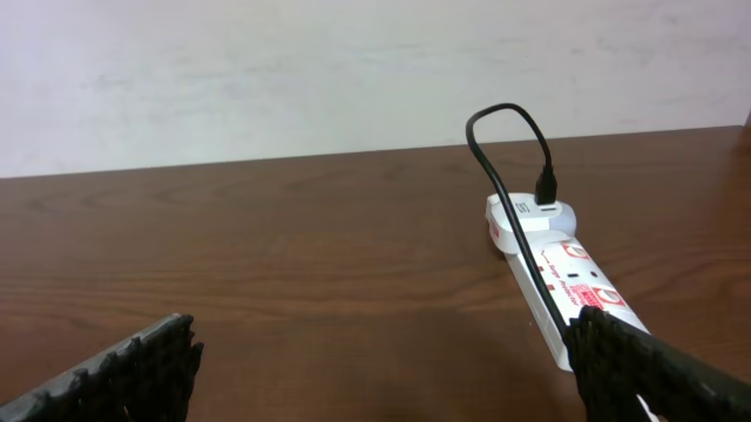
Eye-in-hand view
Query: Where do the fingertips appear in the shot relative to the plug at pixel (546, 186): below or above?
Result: below
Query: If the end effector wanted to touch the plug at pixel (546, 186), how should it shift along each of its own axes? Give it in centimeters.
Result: 14.9 centimeters right / 4.8 centimeters down / 23.7 centimeters forward
